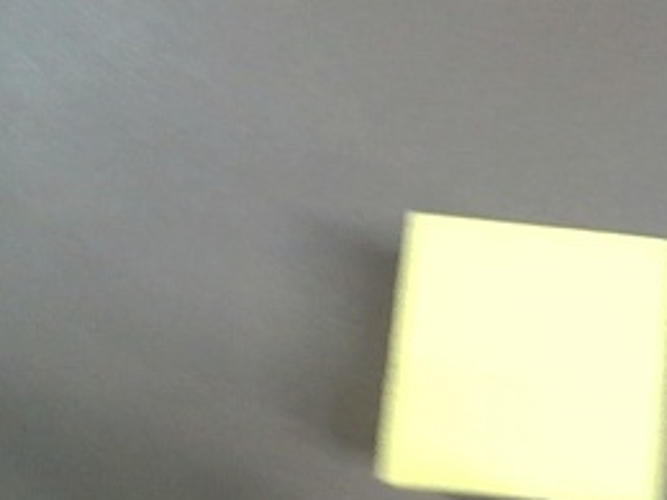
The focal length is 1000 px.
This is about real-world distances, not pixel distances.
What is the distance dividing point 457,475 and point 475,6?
5.68 inches

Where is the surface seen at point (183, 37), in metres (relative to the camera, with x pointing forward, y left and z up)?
(0.301, 0.042, 0.062)

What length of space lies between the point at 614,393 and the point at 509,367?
0.92 inches

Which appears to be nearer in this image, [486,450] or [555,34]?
[486,450]

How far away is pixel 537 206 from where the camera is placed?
0.28m

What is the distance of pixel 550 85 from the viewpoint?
0.930 feet

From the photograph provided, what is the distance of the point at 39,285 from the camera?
29.7 centimetres

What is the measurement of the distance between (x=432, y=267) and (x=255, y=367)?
0.08m

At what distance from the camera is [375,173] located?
0.943ft

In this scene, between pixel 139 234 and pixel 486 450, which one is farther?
pixel 139 234

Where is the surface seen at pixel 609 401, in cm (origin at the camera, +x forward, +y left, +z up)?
(20.8, -5.9, -3.3)

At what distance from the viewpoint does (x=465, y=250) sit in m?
0.22

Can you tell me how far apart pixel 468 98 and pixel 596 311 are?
0.317 ft

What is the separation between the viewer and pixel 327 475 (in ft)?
0.91

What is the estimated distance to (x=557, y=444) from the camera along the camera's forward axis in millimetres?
208

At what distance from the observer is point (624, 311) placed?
0.21 m

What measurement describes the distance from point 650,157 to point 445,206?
6.1 cm

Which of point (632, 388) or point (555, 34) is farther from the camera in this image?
point (555, 34)

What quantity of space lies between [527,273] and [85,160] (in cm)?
14.4

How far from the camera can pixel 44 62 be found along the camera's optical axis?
0.31m

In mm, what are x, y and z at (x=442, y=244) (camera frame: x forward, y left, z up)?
(219, -24, 1)
